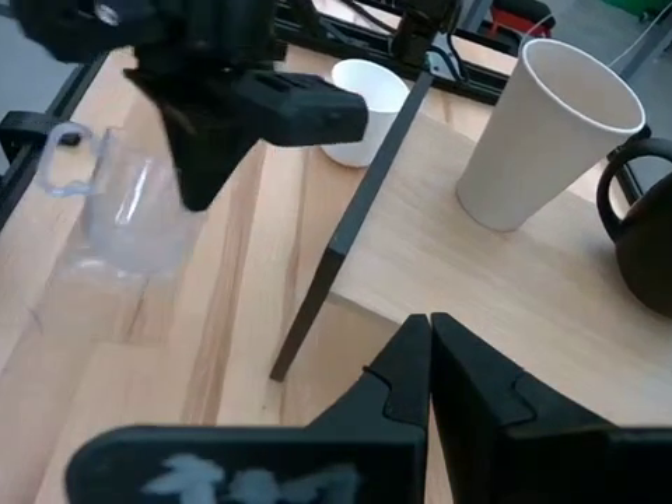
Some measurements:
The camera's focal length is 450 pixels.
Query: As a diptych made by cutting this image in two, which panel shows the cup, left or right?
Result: right
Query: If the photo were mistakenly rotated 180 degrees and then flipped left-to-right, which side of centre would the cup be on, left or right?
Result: right
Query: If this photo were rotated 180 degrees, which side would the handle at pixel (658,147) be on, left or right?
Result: left
